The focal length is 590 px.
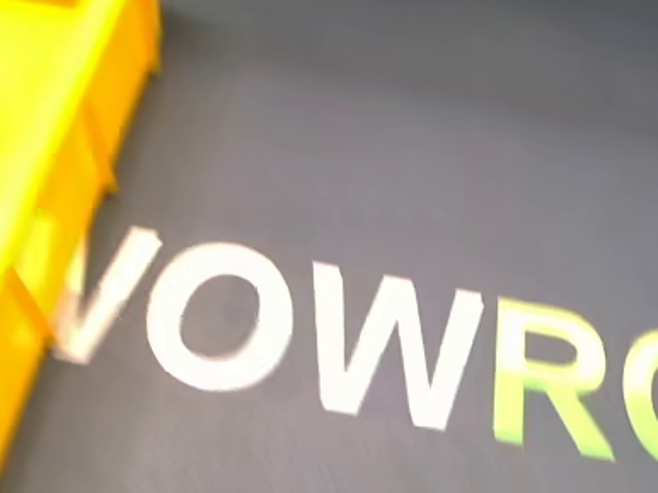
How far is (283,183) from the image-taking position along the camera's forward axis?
0.198 meters

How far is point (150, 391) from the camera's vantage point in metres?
0.169

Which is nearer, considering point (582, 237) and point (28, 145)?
point (28, 145)

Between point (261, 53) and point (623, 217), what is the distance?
5.59 inches

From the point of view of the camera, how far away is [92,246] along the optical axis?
0.184 metres

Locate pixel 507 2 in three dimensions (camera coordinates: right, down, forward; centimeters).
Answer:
(7.4, -10.1, 24.1)

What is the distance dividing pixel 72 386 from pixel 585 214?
0.560 ft

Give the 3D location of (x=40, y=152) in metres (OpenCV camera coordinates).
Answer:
(-0.063, -0.021, 0.134)

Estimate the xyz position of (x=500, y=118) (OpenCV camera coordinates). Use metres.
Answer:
(0.063, -0.047, 0.216)

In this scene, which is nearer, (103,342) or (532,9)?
(103,342)

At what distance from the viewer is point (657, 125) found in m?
0.221

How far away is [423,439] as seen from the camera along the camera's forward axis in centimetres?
17.0

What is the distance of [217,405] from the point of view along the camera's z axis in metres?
0.169

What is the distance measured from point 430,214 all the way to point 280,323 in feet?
0.204

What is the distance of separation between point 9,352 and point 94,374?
2.7 centimetres

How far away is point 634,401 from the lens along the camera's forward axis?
0.179 meters

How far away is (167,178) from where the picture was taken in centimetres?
19.4

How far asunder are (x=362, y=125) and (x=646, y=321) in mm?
116

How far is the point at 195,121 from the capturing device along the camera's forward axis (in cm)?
20.4

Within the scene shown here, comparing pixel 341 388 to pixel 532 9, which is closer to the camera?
pixel 341 388

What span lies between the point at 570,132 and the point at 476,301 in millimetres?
79
